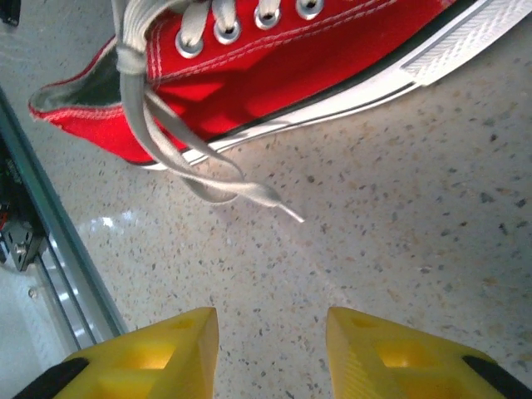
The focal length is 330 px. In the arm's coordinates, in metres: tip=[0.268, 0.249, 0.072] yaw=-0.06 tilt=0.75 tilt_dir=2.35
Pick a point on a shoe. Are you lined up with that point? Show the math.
Shoe: at (222, 74)
Going straight down, the gripper lands at: (352, 281)
Gap right in the image: about -0.028 m
Gap up in the image: about 0.081 m
Image right, in the arm's axes = (cos(yaw), sin(yaw)) = (cos(-0.06), sin(-0.06)) = (0.998, -0.060)
Image up, in the arm's axes = (-sin(yaw), cos(yaw)) = (0.060, 0.998)
Move = gap right * image right + gap up * image up = -0.028 * (0.998, -0.060) + 0.081 * (0.060, 0.998) = (-0.023, 0.083) m
Target = tip + move = (0.268, 0.249) + (-0.023, 0.083) = (0.245, 0.332) m
Distance to move = sqrt((-0.023)^2 + 0.083^2) = 0.086 m
Lined up (within 0.02 m)? 0.086 >= 0.02, so no
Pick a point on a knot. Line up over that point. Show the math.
Knot: at (131, 60)
Going straight down, the gripper lands at: (352, 281)
Gap right in the image: about -0.051 m
Gap up in the image: about 0.086 m
Image right, in the arm's axes = (cos(yaw), sin(yaw)) = (cos(-0.06), sin(-0.06)) = (0.998, -0.060)
Image up, in the arm's axes = (-sin(yaw), cos(yaw)) = (0.060, 0.998)
Move = gap right * image right + gap up * image up = -0.051 * (0.998, -0.060) + 0.086 * (0.060, 0.998) = (-0.046, 0.089) m
Target = tip + move = (0.268, 0.249) + (-0.046, 0.089) = (0.222, 0.338) m
Distance to move = sqrt((-0.046)^2 + 0.089^2) = 0.100 m
Lined up before the move (within 0.02 m)? 0.100 >= 0.02, so no
